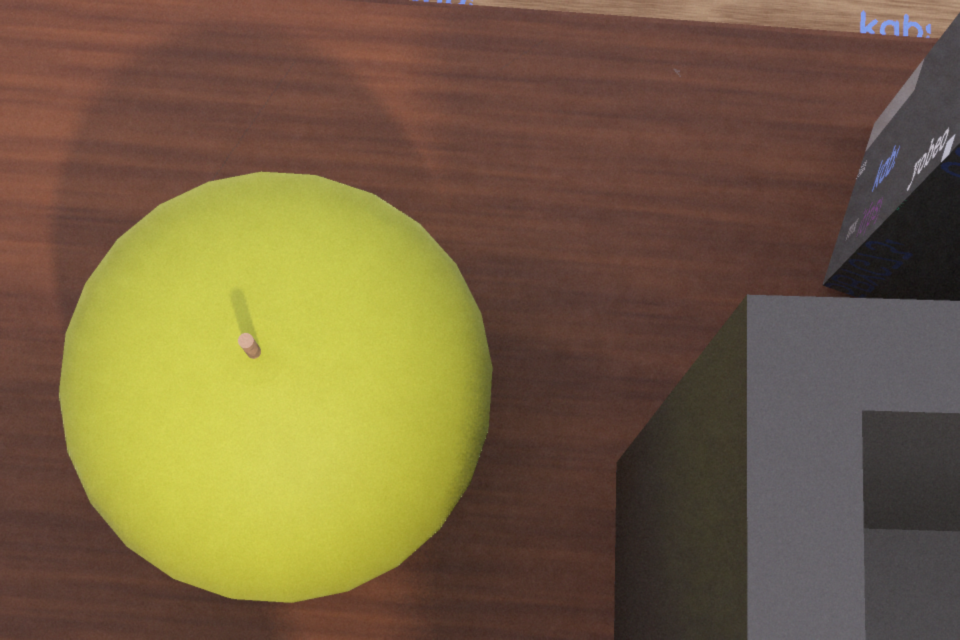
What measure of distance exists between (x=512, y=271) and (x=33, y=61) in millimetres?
117

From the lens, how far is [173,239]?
290 mm

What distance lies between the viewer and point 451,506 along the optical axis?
307mm

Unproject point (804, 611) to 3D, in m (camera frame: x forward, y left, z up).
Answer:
(0.178, -0.035, -0.031)

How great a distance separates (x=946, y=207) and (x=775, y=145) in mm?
83

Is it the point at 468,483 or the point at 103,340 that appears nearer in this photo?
the point at 103,340

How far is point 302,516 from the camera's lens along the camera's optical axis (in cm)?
28.3

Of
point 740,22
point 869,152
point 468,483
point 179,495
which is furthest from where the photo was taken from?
point 740,22

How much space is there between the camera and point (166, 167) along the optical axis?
14.31 inches

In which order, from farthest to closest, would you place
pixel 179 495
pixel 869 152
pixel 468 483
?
pixel 869 152 > pixel 468 483 > pixel 179 495

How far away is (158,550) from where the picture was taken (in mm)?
294

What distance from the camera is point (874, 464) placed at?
0.232 meters

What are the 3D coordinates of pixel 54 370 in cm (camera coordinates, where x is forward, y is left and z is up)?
(35.4, 9.1, -1.1)

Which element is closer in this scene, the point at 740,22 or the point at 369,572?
the point at 369,572

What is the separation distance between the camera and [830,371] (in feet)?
0.600

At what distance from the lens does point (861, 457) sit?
0.181 metres

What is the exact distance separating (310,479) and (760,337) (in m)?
0.117

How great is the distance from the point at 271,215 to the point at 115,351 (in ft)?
0.118

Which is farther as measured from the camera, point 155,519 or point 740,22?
point 740,22

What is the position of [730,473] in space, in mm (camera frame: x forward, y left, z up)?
(192, -29, -18)

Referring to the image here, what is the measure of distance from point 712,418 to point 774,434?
0.027m

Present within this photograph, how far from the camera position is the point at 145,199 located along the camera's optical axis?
36.2cm

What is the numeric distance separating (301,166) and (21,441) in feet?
0.276
